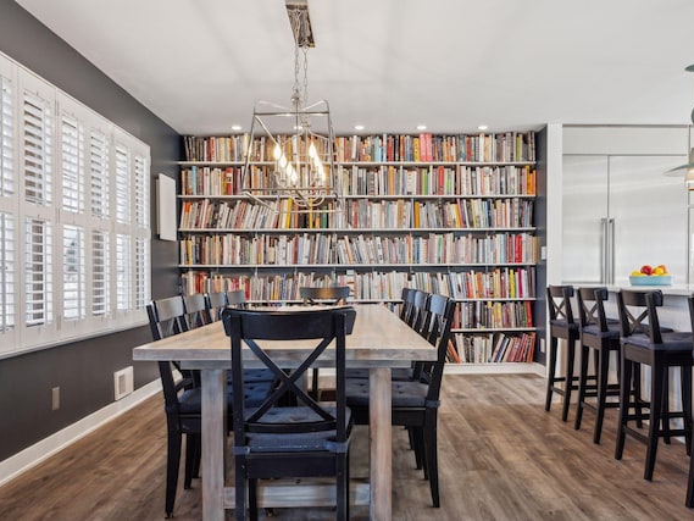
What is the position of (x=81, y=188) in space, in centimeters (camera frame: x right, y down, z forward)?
(-177, -48, 335)

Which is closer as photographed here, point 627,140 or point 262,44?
point 262,44

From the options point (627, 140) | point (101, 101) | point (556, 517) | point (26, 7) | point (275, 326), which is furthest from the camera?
point (627, 140)

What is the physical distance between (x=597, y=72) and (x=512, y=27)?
1.08m

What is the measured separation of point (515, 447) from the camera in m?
3.05

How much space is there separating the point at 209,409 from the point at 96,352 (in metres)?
1.97

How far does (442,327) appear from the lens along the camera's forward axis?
2369mm

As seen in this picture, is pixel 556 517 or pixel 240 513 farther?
pixel 556 517

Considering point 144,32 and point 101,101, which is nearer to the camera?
point 144,32

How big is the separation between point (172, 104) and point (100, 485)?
3.09 metres

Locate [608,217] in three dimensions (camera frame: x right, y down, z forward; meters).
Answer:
(2.63, -0.43, 5.06)

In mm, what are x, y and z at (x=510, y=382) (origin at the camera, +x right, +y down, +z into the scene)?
(1569, 1171, 4822)

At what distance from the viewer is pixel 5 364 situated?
263 cm

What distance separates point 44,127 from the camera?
2.98 m

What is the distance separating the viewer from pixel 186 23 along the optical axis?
2.96 meters

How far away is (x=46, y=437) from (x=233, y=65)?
8.76 feet

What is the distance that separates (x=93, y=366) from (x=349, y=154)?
3140mm

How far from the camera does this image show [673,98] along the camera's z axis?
4213 mm

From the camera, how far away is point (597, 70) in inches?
144

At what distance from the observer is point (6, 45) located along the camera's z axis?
8.80 feet

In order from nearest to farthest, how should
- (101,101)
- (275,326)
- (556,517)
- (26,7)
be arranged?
(275,326)
(556,517)
(26,7)
(101,101)

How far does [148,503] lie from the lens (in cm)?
236

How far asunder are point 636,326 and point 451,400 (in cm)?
176
